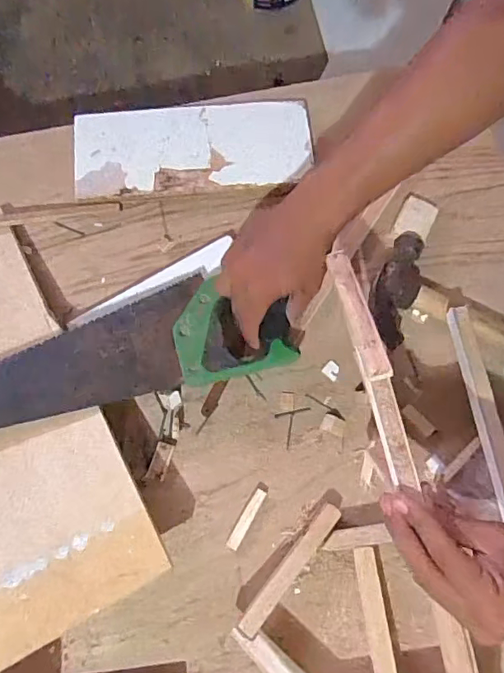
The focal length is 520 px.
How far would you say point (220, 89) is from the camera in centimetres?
162.9

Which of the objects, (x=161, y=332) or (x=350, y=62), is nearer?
(x=161, y=332)

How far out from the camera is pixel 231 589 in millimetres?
515

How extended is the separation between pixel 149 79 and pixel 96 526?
1489 mm

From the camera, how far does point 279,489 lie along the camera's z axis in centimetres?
53.6

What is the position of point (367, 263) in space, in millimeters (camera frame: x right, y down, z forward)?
(137, -86, 616)

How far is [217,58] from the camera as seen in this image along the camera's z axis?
1622 millimetres

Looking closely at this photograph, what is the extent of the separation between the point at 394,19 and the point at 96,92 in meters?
0.885

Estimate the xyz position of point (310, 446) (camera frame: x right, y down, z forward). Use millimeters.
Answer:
(61, 116, 551)

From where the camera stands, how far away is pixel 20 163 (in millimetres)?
636

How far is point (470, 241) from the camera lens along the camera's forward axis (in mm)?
619

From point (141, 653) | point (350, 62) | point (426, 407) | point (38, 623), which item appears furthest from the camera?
point (350, 62)

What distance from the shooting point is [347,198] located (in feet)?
1.493

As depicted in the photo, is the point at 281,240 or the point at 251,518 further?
the point at 251,518

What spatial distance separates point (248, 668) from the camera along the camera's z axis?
49.2cm

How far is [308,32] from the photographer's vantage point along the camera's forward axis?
5.719ft

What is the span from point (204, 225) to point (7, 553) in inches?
15.60

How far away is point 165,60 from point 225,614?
1579mm

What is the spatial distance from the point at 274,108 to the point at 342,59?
3.390 ft

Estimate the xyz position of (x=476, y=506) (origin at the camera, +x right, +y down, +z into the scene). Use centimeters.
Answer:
(21.9, 16.6, 50.7)

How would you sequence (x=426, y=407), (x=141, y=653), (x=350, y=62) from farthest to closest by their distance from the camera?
1. (x=350, y=62)
2. (x=426, y=407)
3. (x=141, y=653)

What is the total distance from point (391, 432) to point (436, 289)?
0.915 ft

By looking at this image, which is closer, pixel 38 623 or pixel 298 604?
pixel 38 623
